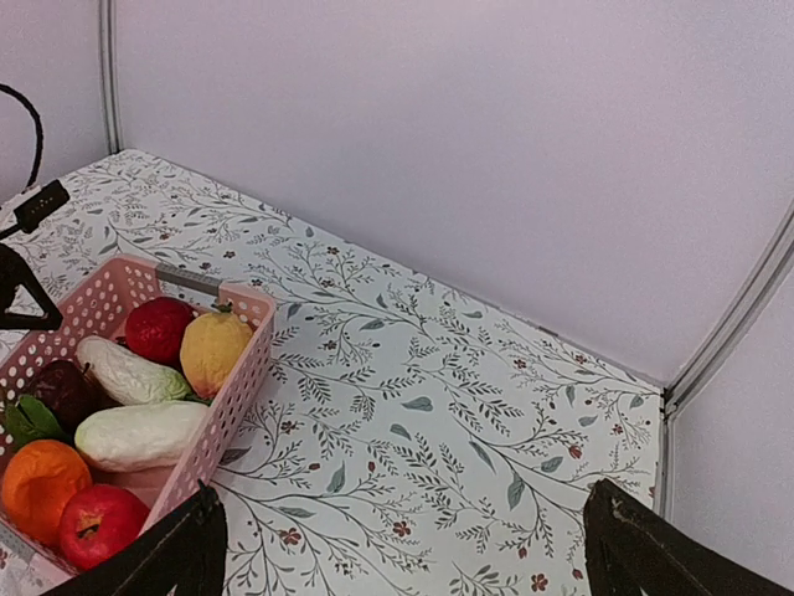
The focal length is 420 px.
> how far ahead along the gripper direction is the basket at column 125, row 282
~30.9 centimeters
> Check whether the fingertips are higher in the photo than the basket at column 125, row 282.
no
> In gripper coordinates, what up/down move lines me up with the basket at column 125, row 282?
7.1 centimeters down
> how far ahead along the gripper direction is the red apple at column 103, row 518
~5.9 centimeters
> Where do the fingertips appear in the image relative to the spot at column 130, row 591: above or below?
above
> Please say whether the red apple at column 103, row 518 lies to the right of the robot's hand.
no
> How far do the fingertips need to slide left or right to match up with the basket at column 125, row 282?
30.3 centimeters left
